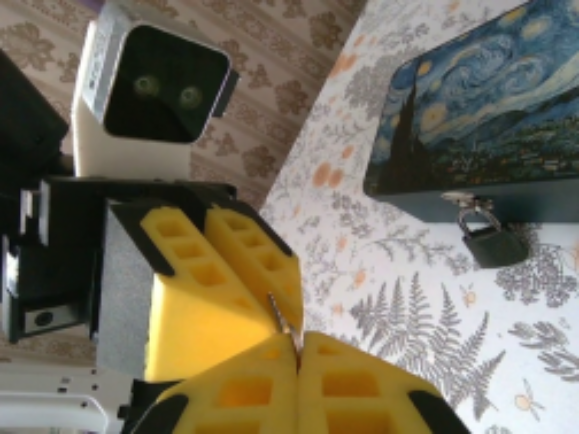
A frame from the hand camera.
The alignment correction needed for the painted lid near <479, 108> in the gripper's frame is 12.1 cm to the right and 3.9 cm up.
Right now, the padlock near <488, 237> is 19.9 cm from the gripper tips.
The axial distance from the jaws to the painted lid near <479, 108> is 16.4 cm.
